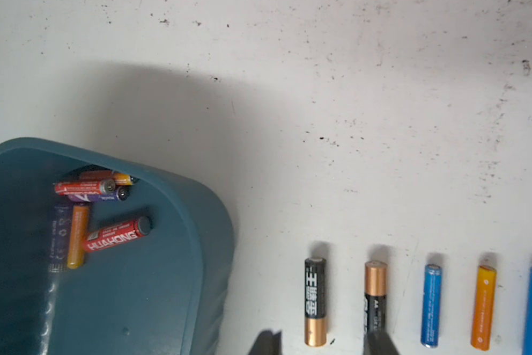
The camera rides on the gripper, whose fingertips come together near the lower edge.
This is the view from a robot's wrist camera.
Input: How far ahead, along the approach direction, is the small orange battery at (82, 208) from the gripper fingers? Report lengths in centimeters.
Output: 15 cm
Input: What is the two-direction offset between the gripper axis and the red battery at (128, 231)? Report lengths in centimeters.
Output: 13 cm left, 7 cm down
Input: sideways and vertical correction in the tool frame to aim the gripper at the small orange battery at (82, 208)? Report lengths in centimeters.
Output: 17 cm left, 7 cm down
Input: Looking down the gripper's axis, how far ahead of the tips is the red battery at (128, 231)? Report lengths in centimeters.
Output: 13 cm
